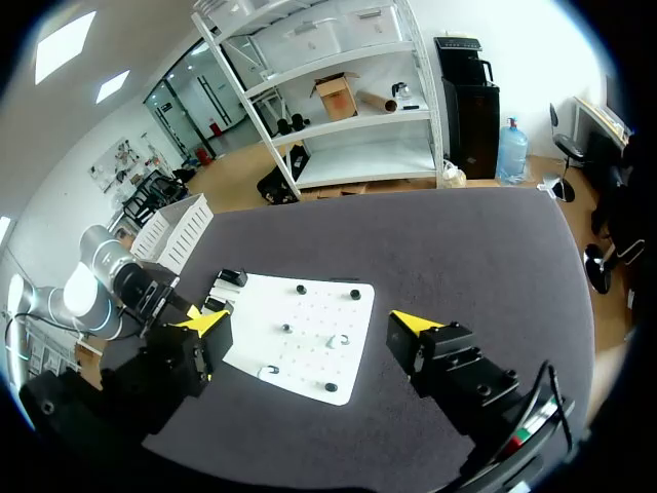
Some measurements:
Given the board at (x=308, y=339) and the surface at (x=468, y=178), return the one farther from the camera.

surface at (x=468, y=178)

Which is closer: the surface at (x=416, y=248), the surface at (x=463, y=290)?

surface at (x=463, y=290)

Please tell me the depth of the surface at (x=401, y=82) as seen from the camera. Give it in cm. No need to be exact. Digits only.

108

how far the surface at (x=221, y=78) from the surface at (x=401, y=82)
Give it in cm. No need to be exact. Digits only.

313

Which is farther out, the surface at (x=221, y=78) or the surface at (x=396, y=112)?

surface at (x=221, y=78)

